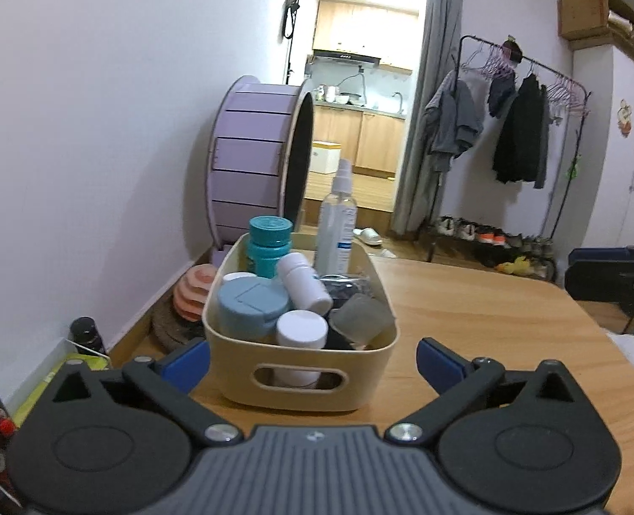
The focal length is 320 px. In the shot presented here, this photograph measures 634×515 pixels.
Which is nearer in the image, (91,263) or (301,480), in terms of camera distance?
(301,480)

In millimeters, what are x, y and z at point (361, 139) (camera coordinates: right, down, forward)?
(504, -1327, 3360)

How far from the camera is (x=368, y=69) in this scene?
3.448 metres

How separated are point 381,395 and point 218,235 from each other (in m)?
1.064

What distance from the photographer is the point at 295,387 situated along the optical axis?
203 millimetres

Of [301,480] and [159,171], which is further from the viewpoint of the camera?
[159,171]

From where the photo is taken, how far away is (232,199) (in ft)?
3.490

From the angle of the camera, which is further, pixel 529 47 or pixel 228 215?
pixel 529 47

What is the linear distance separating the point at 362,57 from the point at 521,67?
2.144 meters

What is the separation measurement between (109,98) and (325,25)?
3.515m

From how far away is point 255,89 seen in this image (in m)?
1.073

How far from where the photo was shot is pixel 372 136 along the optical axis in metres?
3.325

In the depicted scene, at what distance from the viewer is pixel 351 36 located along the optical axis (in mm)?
3069

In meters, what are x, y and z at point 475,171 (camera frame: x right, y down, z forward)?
(1.085, -0.598, 1.911)

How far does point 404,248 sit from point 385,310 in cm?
185.6

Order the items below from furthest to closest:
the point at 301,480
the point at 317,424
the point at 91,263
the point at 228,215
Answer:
the point at 228,215 → the point at 91,263 → the point at 317,424 → the point at 301,480

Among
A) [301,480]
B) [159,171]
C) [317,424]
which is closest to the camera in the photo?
[301,480]

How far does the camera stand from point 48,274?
1.634 feet

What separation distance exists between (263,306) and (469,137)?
5.809ft

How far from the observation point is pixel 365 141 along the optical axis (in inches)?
132.17

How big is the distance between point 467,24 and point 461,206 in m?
1.337

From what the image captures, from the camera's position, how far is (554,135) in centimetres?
165.9

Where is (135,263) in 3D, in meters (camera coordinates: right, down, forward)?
(-0.560, 0.016, 0.863)
